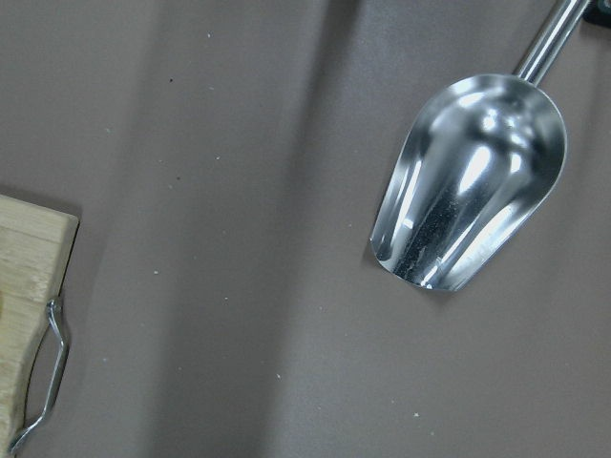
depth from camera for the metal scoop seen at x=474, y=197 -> 29.6 cm
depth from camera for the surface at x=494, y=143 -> 29.4 cm
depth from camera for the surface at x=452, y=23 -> 32.2 cm
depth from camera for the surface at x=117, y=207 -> 32.9 cm
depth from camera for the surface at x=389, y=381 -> 32.1 cm
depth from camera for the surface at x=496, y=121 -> 28.9 cm
